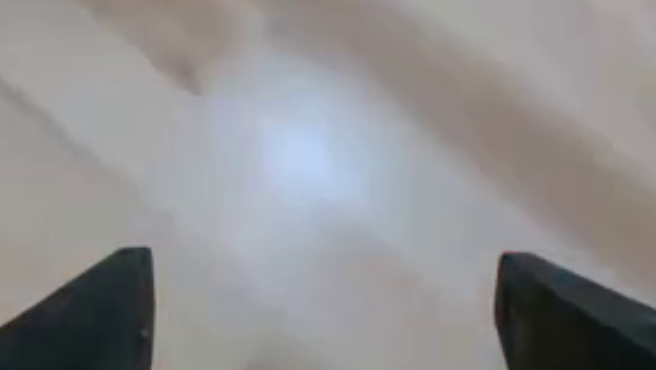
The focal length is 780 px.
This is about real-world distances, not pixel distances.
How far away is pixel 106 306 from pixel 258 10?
23.9 centimetres

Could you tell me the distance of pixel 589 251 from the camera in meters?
0.30

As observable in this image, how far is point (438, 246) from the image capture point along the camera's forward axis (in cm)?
29.1

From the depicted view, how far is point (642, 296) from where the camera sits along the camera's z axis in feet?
0.96

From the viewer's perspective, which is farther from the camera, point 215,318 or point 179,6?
point 179,6

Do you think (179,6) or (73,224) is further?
(179,6)

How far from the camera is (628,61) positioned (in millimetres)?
316

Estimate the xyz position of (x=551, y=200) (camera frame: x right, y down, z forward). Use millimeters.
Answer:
(82, 5, 299)

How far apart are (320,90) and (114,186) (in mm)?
86

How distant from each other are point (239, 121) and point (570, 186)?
0.416ft

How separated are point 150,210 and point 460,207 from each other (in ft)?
0.38

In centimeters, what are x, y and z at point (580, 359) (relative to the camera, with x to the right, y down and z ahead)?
(2.7, 1.8, 8.6)

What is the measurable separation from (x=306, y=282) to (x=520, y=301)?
0.610 ft

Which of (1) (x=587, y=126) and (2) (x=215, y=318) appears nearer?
(2) (x=215, y=318)

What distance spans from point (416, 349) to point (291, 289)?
0.05m

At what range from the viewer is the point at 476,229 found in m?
0.29

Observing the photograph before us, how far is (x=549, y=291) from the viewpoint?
9.3cm

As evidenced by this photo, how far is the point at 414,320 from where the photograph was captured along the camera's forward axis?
283 millimetres

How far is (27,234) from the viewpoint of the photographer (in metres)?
0.28

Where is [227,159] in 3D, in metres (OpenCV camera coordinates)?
(-0.038, -0.010, 0.291)

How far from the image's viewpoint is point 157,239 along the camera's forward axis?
281mm
